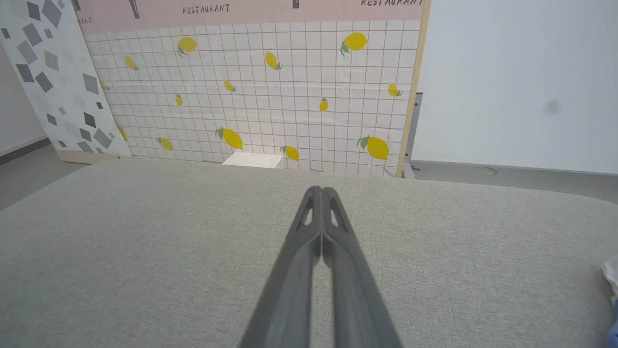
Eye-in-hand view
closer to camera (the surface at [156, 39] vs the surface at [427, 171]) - The surface at [156, 39].
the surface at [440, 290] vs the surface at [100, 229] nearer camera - The surface at [440, 290].
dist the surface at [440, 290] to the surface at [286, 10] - 84.3 centimetres.
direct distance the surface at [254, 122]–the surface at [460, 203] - 80.0 centimetres.
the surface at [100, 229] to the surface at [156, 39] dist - 85.7 centimetres.
